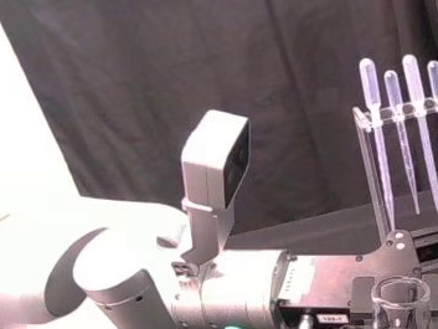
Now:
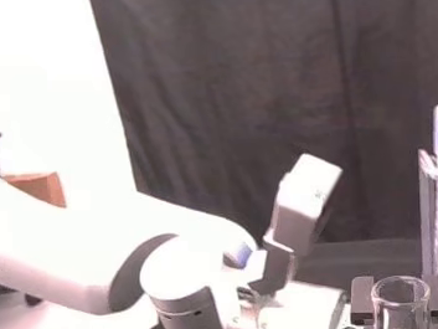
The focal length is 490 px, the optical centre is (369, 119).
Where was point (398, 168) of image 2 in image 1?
[355, 143]
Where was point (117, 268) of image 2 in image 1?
[50, 272]
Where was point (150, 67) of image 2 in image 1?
[85, 84]
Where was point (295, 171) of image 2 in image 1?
[202, 129]
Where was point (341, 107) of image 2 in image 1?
[288, 92]
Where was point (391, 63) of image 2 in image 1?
[330, 40]
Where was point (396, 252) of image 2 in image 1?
[351, 219]
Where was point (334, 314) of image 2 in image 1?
[275, 273]
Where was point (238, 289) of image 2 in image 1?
[174, 265]
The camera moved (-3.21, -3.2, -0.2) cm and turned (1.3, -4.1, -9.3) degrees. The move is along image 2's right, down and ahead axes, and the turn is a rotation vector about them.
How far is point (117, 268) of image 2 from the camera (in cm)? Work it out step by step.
Same point in image 1: (50, 272)
Lens distortion: too large to triangulate
Depth ~ 38.0 cm
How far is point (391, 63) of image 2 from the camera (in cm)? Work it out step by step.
Same point in image 1: (330, 40)
Lens distortion: small
Corrected for the turn = (330, 40) rotated by (-1.3, 4.1, 9.3) degrees = (377, 49)
Shift in x = 377 - 391 = -14 px
Pixels from centre = 377 - 369 = 8 px
Depth = (focal length * move right - pixels from centre * move ahead) / shift = (490 * (-3.21) - 8 * (-0.2)) / (-14) = (-1572.9 - (-1.6)) / (-14) = -1571.3 / (-14) = 112.2 cm
